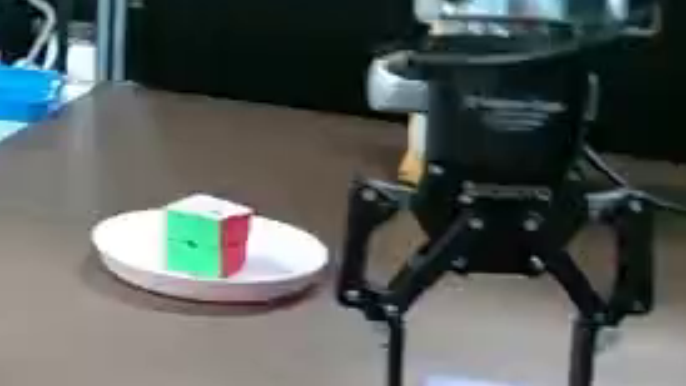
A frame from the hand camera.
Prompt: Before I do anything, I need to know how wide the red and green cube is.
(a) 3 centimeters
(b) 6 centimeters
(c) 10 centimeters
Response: (b) 6 centimeters

